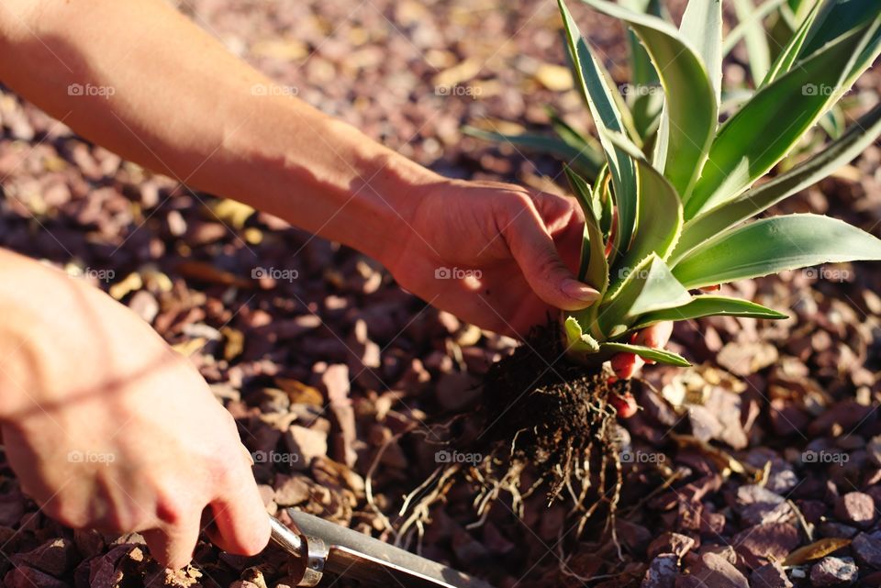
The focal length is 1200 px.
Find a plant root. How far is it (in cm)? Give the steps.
Pixel: (535, 438)
Edges: (399, 532), (625, 382)
Span in pixels = sqrt((625 - 399)**2 + (532 - 382)**2) = 271 px
True span ~ 17.3 cm
Distance from the camera = focal length * true span / span in pixels = 1200 * 17.3 / 271 = 76.6 cm
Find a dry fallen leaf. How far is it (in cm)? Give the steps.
Pixel: (815, 550)
Edges: (783, 562), (850, 539)
Span in pixels = sqrt((850 - 783)**2 + (562 - 539)**2) = 71 px
True span ~ 4.3 cm
Distance from the camera = focal length * true span / span in pixels = 1200 * 4.3 / 71 = 72.7 cm
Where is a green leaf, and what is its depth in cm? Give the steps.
Pixel: (770, 125)
Edges: (685, 218), (862, 31)
Span in pixels = sqrt((862 - 685)**2 + (218 - 31)**2) = 257 px
True span ~ 14.0 cm
Distance from the camera = focal length * true span / span in pixels = 1200 * 14.0 / 257 = 65.4 cm
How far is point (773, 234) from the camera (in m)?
0.678
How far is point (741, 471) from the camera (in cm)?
79.0
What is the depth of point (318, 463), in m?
0.783
